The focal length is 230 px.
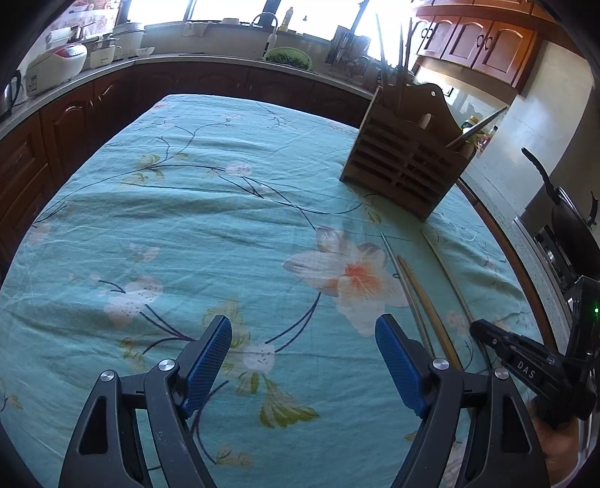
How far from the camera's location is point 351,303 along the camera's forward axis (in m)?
0.198

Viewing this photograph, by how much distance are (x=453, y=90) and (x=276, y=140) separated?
172.1 cm

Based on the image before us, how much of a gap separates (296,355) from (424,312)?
0.482 ft

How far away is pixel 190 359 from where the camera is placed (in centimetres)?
7.6

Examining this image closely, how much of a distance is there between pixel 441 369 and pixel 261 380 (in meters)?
0.110

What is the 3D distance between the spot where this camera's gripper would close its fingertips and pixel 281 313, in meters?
0.045

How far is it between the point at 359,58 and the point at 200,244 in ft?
6.062

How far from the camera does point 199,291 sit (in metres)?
0.161

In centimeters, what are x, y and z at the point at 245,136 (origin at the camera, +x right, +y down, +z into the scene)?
(-9.2, -18.9, 33.5)

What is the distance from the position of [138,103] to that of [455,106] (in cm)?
199.4

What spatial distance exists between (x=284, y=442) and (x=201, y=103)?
57.4cm

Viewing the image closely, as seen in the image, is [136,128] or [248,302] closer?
[248,302]

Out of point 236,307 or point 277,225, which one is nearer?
point 236,307

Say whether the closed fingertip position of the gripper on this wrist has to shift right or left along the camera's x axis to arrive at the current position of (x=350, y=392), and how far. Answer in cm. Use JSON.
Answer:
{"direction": "right", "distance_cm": 3.4}

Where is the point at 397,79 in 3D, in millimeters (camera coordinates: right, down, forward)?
(120, -225, 223)

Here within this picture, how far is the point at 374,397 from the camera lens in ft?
0.486

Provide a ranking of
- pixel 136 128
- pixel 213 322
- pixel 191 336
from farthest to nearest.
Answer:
pixel 136 128, pixel 191 336, pixel 213 322

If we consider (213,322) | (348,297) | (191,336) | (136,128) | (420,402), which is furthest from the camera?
(136,128)

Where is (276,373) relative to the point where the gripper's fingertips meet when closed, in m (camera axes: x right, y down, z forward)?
(-0.017, 0.042, 0.012)

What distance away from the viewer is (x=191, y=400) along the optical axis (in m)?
0.064

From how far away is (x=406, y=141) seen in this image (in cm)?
26.7

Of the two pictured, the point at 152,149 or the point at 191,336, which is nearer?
the point at 191,336

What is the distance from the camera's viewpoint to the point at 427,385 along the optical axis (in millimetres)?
65

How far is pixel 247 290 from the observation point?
17.5 cm

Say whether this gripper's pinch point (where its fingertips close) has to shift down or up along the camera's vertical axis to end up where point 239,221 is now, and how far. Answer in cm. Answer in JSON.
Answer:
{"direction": "up", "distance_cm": 6.7}

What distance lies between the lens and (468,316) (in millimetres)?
241

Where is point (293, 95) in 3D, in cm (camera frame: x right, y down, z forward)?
(-5.1, -89.2, 109.9)
